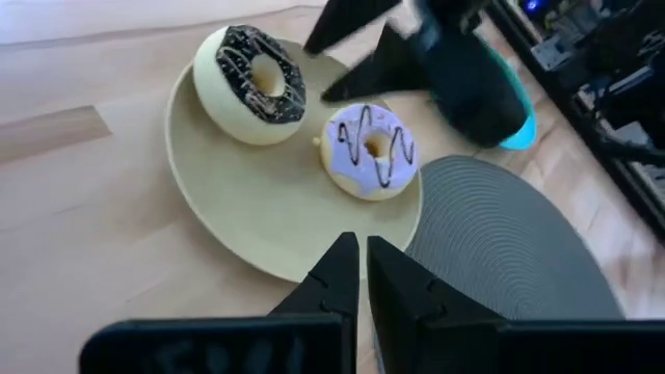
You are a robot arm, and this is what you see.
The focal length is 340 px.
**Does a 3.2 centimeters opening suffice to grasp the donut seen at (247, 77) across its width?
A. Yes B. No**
B.

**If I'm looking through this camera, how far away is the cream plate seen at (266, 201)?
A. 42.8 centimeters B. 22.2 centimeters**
B.

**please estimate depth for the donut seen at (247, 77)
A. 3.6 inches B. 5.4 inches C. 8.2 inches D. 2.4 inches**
C.

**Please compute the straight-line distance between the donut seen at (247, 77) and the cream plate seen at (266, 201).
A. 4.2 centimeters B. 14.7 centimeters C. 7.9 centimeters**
C.

